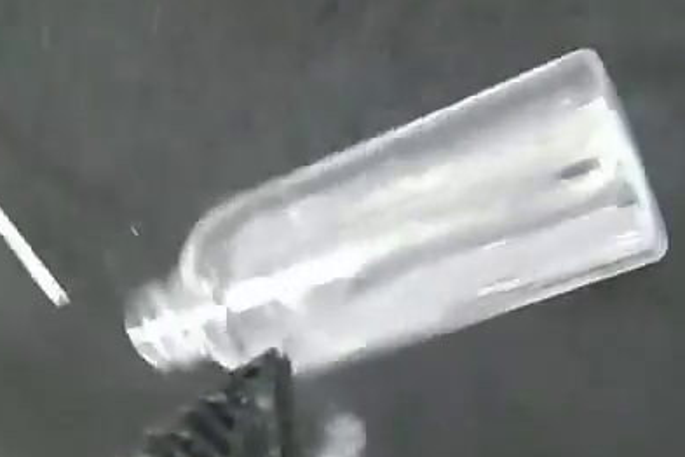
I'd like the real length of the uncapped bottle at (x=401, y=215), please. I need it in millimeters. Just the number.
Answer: 133
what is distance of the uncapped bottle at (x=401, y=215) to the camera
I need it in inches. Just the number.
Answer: 7.3
